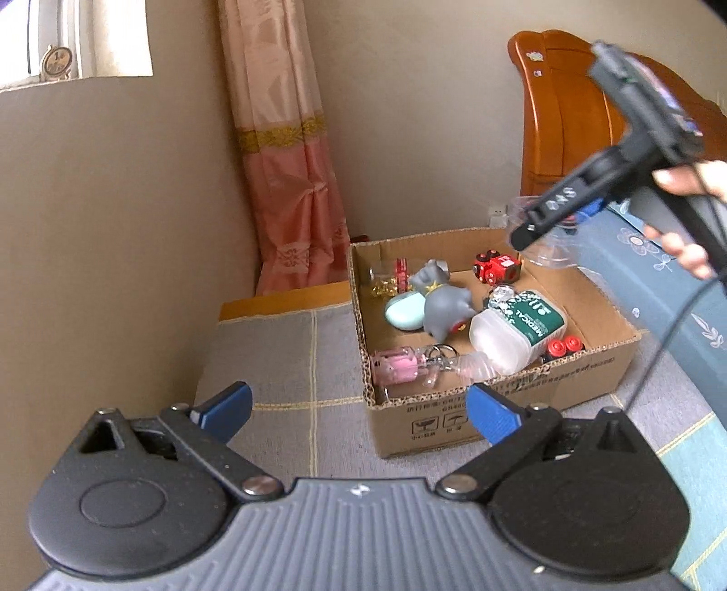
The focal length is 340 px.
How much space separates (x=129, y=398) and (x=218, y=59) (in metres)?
0.76

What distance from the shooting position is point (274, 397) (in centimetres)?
32.4

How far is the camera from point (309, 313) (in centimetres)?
42.6

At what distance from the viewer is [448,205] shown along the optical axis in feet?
3.97

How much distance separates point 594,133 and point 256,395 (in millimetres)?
1300

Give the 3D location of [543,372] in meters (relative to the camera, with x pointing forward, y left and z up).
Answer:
(0.219, -0.135, -0.048)

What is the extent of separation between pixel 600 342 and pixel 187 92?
28.70 inches

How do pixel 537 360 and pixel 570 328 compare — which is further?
pixel 570 328

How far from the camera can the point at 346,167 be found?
3.586ft

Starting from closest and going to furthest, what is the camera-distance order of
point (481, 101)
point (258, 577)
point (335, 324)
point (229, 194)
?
1. point (258, 577)
2. point (335, 324)
3. point (229, 194)
4. point (481, 101)

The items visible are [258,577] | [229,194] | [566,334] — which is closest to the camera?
[258,577]

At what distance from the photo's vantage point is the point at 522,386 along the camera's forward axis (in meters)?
0.23

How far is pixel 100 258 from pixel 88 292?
0.04 m

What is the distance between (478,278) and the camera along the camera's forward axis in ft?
1.42

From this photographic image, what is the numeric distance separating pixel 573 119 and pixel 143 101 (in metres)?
1.21

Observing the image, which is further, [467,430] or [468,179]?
[468,179]

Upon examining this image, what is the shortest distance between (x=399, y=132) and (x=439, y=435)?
41.38 inches

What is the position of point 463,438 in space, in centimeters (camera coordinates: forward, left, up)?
(25.9, -8.7, -11.1)

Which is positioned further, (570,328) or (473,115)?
(473,115)

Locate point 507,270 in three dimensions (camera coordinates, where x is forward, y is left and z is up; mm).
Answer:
(395, -185, 45)

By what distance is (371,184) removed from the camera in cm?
113.8

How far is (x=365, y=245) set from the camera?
1.361ft

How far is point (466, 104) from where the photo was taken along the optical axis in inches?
38.90
